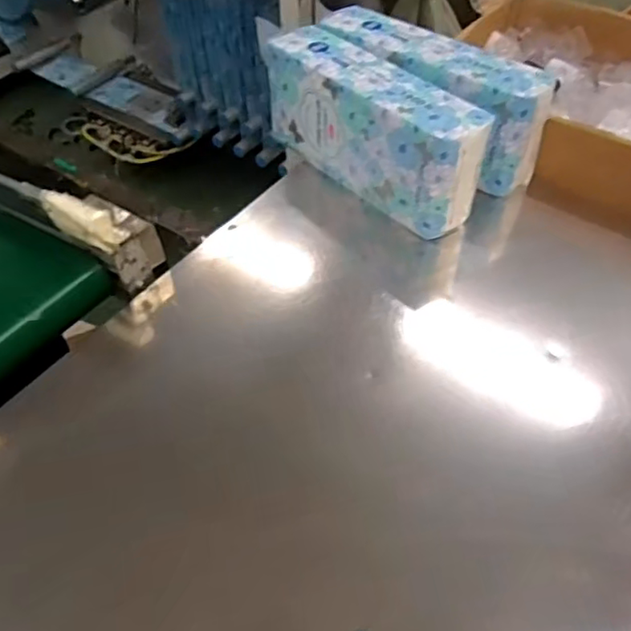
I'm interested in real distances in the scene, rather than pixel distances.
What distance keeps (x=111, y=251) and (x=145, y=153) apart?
52.70 inches

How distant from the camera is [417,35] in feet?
2.837

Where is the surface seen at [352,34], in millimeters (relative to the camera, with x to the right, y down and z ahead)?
(53, -398, 866)

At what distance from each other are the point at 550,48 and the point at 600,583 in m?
0.896

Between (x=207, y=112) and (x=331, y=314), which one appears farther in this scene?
(x=207, y=112)

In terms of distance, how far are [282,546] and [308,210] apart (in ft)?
1.689

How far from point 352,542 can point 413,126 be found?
51.4 centimetres

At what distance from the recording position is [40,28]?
2.239 meters

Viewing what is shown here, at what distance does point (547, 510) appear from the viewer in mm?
757

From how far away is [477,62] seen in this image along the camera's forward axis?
81.9 centimetres

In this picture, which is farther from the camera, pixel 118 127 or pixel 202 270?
pixel 118 127

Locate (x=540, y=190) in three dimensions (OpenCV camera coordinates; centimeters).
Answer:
(33.7, -18.6, 90.1)

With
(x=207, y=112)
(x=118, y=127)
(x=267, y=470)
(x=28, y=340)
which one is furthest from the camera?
(x=118, y=127)

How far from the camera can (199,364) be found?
78.8 cm

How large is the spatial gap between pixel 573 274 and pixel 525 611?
1.549 ft

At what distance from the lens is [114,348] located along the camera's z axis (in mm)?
744

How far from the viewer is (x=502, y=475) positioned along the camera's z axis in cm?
77.7

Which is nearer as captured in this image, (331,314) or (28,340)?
(28,340)

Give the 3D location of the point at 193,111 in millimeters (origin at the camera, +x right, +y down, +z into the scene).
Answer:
(-353, -595, 1804)

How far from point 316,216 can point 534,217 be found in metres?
0.340

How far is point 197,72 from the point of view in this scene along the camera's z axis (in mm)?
1707

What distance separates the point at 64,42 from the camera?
2.272 m

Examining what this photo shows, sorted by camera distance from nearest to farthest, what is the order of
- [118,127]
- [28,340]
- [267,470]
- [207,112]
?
1. [28,340]
2. [267,470]
3. [207,112]
4. [118,127]
